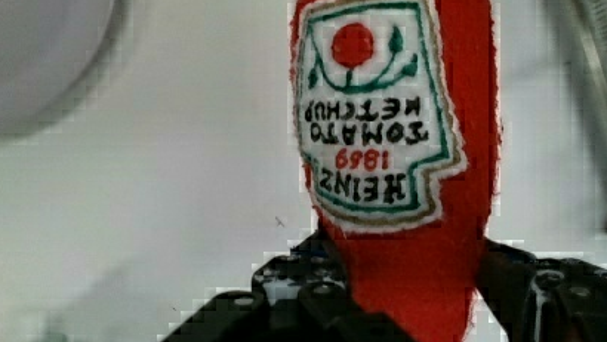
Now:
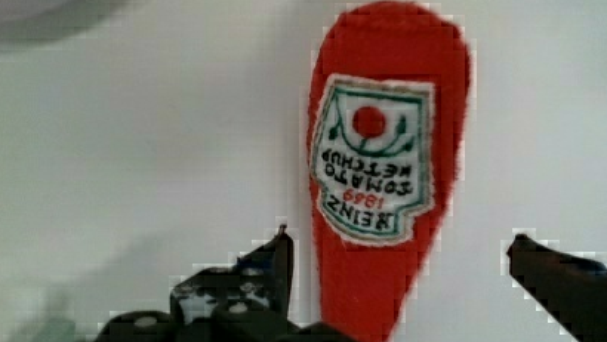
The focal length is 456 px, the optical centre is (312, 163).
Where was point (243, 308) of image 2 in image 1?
on the gripper
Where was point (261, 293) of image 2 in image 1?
on the gripper
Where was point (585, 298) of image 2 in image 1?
on the gripper
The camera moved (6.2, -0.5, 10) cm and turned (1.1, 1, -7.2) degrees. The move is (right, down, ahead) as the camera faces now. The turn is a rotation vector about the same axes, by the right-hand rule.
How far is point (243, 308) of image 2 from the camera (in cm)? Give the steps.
In image 1: it moves with the camera, so can't triangulate
Estimated depth ≈ 10.0 cm
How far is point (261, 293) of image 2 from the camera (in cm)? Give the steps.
In image 1: it moves with the camera, so can't triangulate
Estimated depth ≈ 11.1 cm
